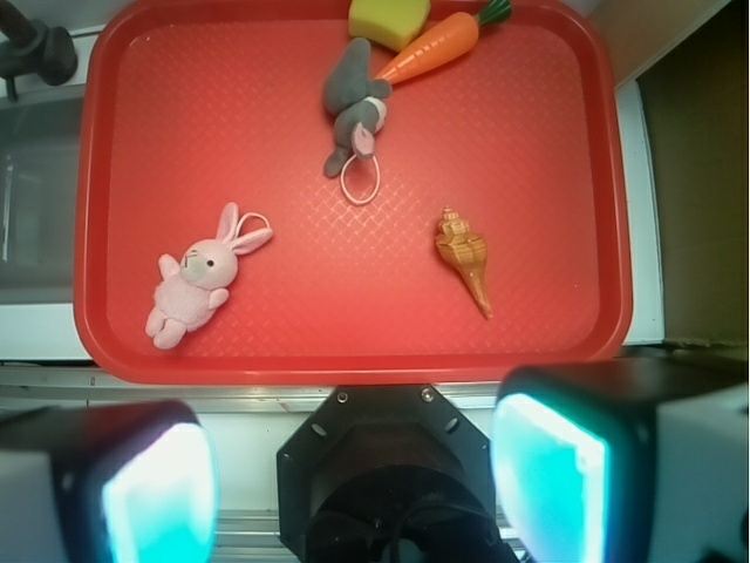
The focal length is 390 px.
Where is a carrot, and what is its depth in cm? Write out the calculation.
Position in the image: (435, 45)
Endpoints: (434, 26), (455, 59)
Span in the image = sqrt((455 - 434)**2 + (59 - 26)**2) = 39 px
Actual span ~ 2.7 cm
Distance = focal length * actual span / span in the image = 390 * 2.7 / 39 = 27.0 cm
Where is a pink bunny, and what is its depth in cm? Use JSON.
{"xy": [200, 277], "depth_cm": 25.2}
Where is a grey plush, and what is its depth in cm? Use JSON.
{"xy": [356, 104], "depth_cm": 24.7}
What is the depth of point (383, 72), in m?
0.267
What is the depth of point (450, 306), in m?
0.279
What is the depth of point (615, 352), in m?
0.269
